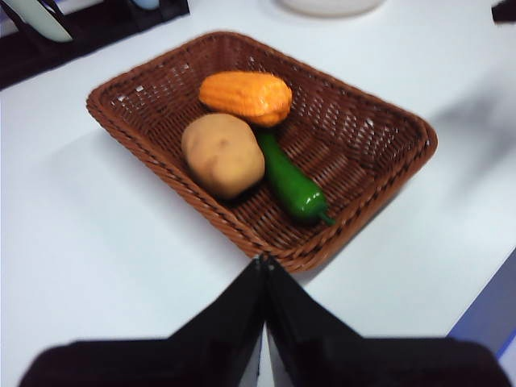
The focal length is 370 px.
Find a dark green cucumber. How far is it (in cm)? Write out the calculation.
Location: (289, 178)
Endpoints: (275, 194), (301, 171)
Apparent span = √((301 − 275)² + (194 − 171)²) = 35 px
Physical span ≈ 3.0 cm
Depth = focal length × physical span ÷ apparent span = 370 × 3.0 ÷ 35 = 31.7 cm
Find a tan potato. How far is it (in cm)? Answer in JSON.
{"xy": [223, 154], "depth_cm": 29.1}
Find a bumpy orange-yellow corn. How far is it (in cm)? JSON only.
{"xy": [246, 96], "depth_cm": 33.3}
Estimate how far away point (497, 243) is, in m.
0.313
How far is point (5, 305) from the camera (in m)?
0.299
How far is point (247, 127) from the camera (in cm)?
31.9
